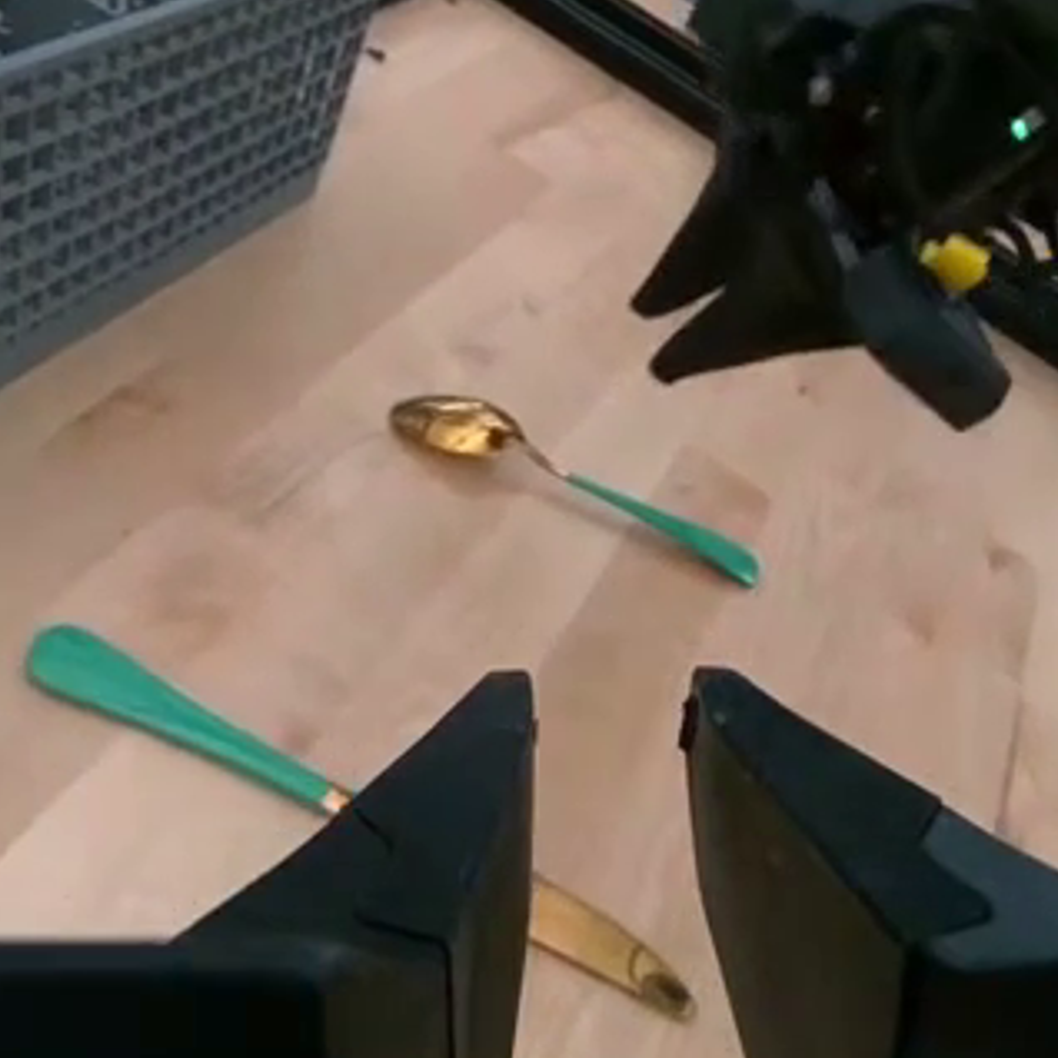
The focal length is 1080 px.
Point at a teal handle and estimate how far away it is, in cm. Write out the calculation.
Position in the image: (81, 667)
Opposite edges: (31, 643), (329, 792)
Size in pixels = sqrt((329 - 31)^2 + (792 - 643)^2) = 333 px
Physical size: about 9.9 cm
Distance from the camera = focal length * physical size / size in pixels = 1080 * 9.9 / 333 = 32.1 cm
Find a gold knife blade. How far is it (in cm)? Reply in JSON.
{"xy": [573, 929], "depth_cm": 32.8}
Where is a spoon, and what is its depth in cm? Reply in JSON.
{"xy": [464, 427], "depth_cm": 43.7}
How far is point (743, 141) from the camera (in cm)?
33.7
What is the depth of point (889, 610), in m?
0.478
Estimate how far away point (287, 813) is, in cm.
32.0
